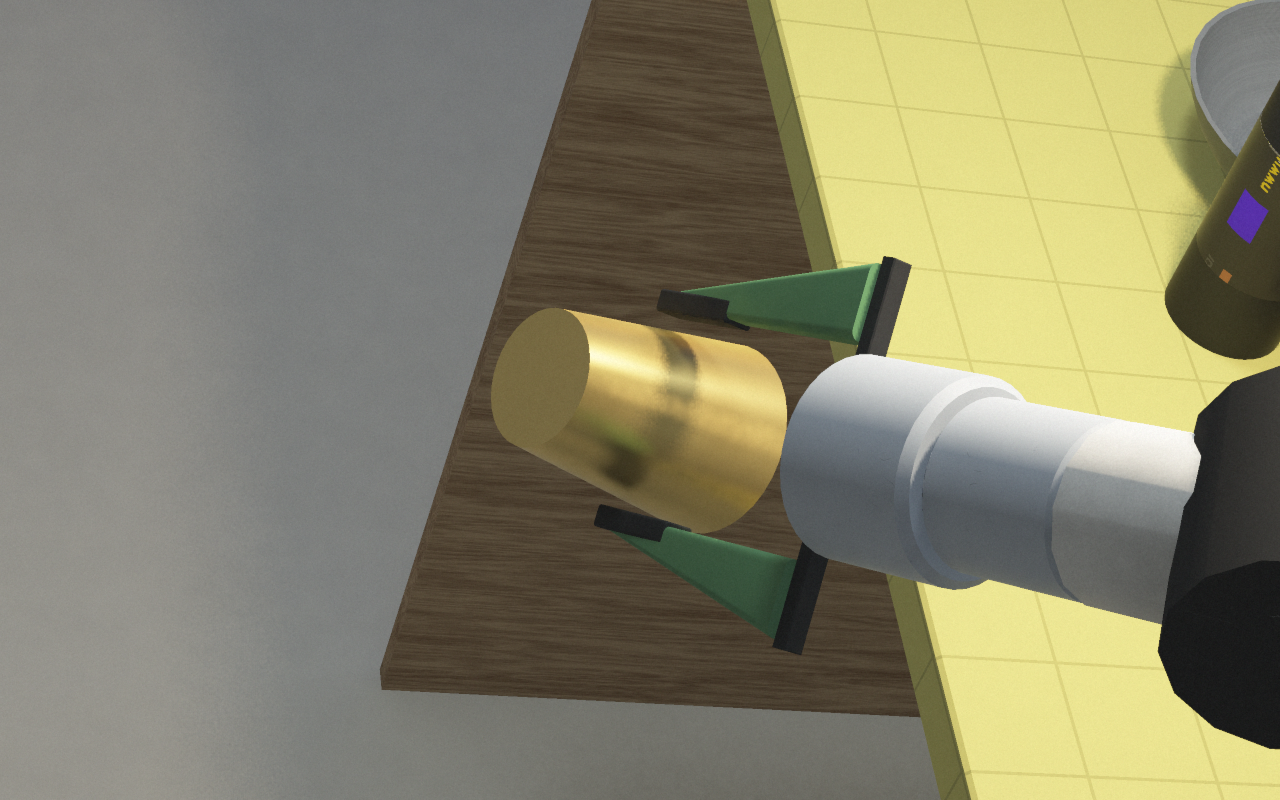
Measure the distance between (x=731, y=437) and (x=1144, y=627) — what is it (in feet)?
0.972

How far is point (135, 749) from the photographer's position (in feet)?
7.053

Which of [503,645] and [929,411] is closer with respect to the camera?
[929,411]

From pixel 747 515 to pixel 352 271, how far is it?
56.5cm

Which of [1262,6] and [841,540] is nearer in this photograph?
[841,540]

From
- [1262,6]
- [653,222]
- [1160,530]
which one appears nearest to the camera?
[1160,530]

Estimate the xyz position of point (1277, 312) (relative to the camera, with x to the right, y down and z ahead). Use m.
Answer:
(0.299, -0.041, 1.352)

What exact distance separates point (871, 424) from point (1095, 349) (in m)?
0.477

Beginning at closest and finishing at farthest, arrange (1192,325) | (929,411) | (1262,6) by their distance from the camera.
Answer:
(929,411) < (1192,325) < (1262,6)

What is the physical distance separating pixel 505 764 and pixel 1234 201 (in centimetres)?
104.6

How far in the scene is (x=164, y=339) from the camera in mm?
2442

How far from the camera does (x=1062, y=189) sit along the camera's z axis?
4.682 feet

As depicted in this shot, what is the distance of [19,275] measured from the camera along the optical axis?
244.9 centimetres

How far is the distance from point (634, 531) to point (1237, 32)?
2.061 ft

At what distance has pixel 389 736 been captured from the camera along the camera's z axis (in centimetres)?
221.9

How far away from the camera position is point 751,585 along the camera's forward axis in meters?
0.951

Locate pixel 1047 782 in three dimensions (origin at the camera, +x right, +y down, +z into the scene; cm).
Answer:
(16.4, 15.4, 116.0)

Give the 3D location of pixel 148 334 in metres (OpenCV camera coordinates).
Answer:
(-0.416, -0.055, 2.441)

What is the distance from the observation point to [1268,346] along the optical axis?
4.505 ft

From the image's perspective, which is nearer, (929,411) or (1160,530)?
(1160,530)

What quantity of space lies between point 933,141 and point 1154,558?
2.084ft

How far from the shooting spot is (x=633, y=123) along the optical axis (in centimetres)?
184.1

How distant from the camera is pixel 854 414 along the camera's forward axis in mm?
903
